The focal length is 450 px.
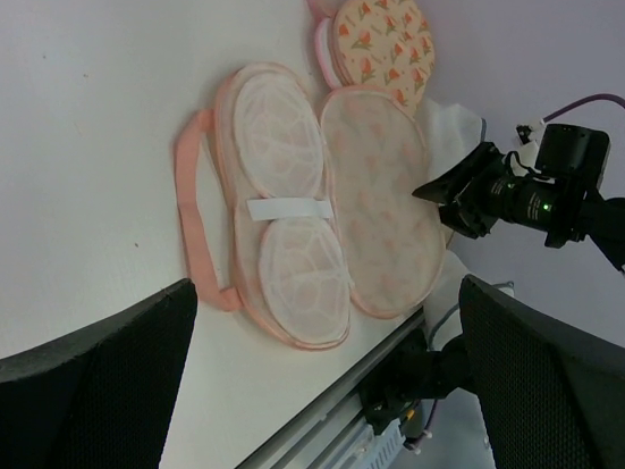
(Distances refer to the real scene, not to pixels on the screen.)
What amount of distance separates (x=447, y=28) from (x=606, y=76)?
27.4 cm

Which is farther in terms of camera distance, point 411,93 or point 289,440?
point 411,93

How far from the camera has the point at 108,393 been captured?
3.69 inches

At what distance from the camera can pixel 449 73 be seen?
794 mm

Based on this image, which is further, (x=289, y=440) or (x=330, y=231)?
(x=330, y=231)

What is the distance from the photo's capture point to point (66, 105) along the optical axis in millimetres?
334

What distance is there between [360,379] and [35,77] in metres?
0.457

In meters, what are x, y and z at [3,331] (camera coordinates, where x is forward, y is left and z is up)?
(0.276, 0.188, -0.059)

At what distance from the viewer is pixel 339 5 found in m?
0.641

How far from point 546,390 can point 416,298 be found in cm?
58.0

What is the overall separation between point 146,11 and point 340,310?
0.363m

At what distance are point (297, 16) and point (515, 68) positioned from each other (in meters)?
0.379

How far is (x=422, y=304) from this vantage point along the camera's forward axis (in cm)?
72.9

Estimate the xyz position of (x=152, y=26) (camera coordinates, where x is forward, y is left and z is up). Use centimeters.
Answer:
(41.3, 14.8, 19.3)

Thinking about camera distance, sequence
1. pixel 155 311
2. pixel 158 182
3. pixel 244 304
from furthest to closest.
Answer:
pixel 244 304, pixel 158 182, pixel 155 311

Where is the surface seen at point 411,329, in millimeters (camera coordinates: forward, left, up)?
(687, -153, -148)

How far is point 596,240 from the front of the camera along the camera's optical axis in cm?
45.4

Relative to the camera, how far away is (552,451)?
0.086 metres

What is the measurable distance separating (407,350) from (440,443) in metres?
0.186

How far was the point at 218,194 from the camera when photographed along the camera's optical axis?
0.436 m

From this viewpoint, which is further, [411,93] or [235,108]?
[411,93]

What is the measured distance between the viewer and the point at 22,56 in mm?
316

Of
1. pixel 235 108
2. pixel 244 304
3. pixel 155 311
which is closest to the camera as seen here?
pixel 155 311
